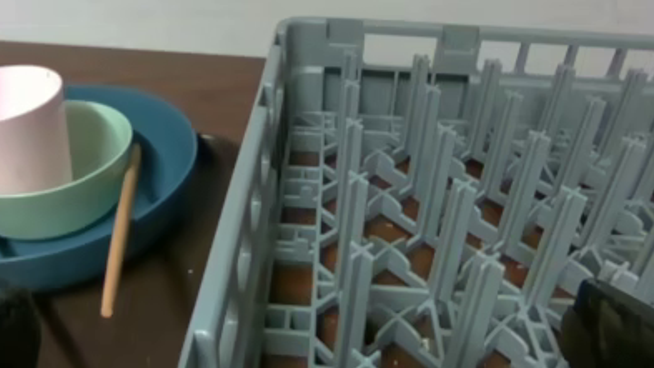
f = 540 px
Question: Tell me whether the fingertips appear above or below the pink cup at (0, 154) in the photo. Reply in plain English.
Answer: In the photo, the fingertips are below the pink cup at (0, 154).

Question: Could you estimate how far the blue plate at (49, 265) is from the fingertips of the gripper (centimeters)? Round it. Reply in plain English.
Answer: The distance separating the blue plate at (49, 265) from the fingertips is 23 centimeters.

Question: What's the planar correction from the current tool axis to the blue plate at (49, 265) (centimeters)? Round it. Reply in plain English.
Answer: Aligning the claw with the blue plate at (49, 265) in the gripper's own frame takes 13 centimeters left and 11 centimeters down.

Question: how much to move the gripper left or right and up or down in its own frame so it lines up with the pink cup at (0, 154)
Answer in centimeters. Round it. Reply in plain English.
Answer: Aligning the claw with the pink cup at (0, 154) in the gripper's own frame takes 17 centimeters left and 7 centimeters down.

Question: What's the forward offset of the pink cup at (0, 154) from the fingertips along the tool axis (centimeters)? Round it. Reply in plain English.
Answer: The forward distance from the fingertips along the gripper's pointing direction to the pink cup at (0, 154) is 20 centimeters.

